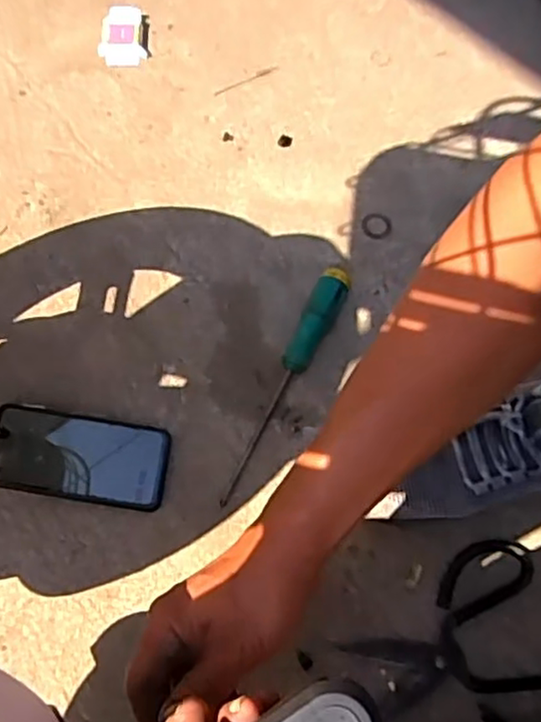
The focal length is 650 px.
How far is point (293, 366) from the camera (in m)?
0.61
